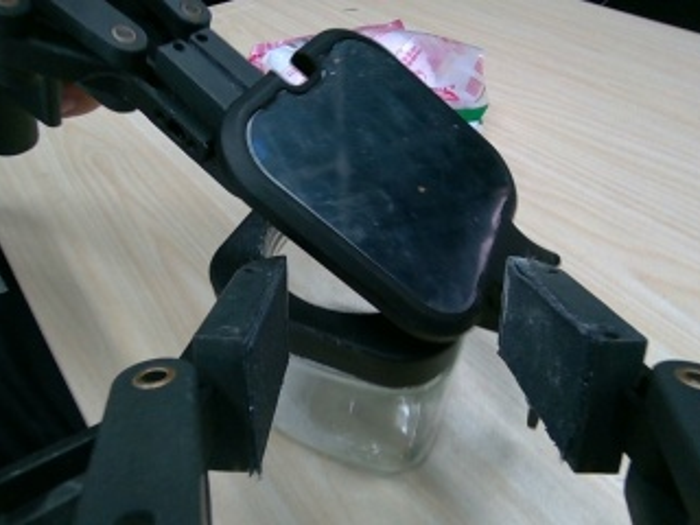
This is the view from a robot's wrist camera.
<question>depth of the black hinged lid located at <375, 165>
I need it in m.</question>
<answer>The camera sees the black hinged lid located at <375, 165> at a depth of 0.12 metres.</answer>
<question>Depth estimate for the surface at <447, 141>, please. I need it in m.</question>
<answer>The distance from the camera to the surface at <447, 141> is 0.14 metres.</answer>
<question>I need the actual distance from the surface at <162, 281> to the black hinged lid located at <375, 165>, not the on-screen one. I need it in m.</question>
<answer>In the real scene, the surface at <162, 281> and the black hinged lid located at <375, 165> are separated by 0.16 metres, point to point.</answer>
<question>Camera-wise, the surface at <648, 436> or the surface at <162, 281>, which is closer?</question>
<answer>Between the surface at <648, 436> and the surface at <162, 281>, the one closer to the camera is the surface at <648, 436>.</answer>
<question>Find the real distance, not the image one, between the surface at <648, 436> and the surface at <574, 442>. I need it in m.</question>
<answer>Measured point to point, the surface at <648, 436> and the surface at <574, 442> are 0.01 metres apart.</answer>
